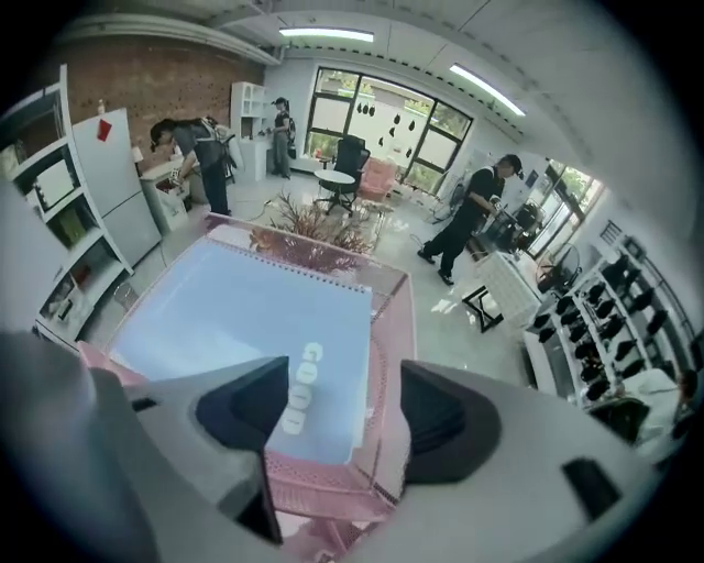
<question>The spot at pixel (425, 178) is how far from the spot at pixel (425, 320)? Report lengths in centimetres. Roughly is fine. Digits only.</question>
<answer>382</answer>
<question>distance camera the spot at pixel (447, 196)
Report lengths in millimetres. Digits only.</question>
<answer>3263</answer>
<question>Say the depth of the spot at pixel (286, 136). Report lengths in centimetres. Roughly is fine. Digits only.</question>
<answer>267</answer>
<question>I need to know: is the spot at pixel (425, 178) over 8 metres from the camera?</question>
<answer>No.</answer>
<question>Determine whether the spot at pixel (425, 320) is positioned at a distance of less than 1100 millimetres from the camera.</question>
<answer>No.</answer>
